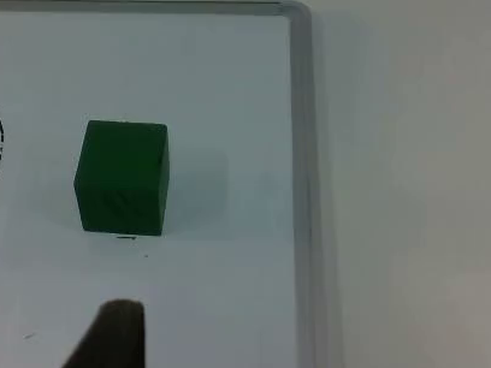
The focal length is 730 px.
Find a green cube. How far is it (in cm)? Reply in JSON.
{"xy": [122, 174], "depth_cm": 41.3}
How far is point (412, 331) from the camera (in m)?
0.400
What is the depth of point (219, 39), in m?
0.559
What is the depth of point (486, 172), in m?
0.467
